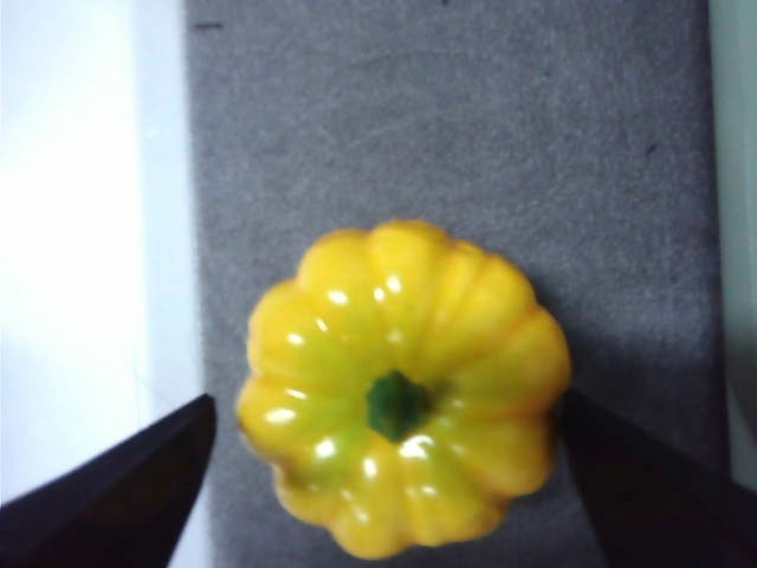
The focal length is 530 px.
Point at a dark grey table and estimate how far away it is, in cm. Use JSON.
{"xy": [473, 142], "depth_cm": 16.4}
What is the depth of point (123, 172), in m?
0.169
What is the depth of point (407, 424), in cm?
10.7
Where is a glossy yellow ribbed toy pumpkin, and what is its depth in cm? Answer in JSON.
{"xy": [402, 389], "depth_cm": 10.6}
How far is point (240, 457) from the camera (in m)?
0.166
